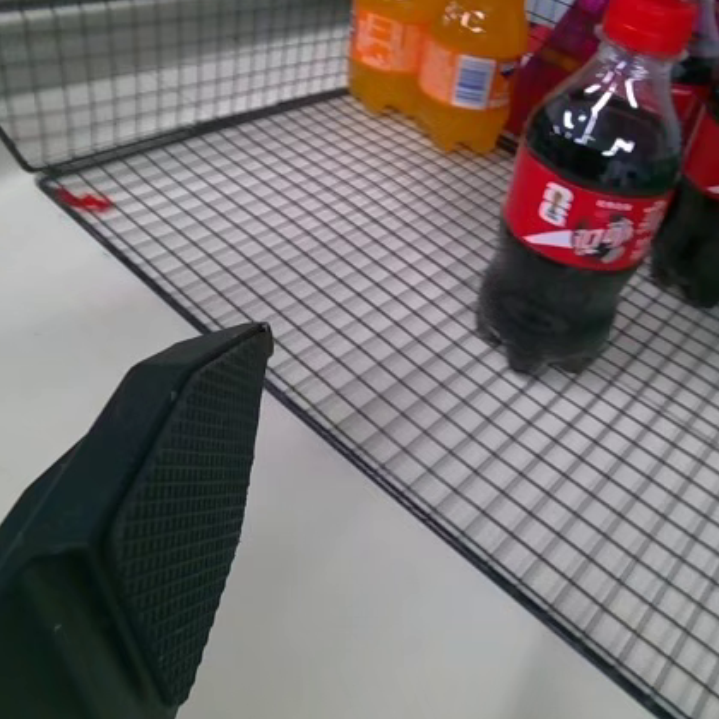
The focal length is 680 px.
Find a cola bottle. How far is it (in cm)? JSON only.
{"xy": [591, 202], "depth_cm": 23.9}
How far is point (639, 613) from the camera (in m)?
0.222
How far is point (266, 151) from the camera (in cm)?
39.6
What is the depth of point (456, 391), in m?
0.284
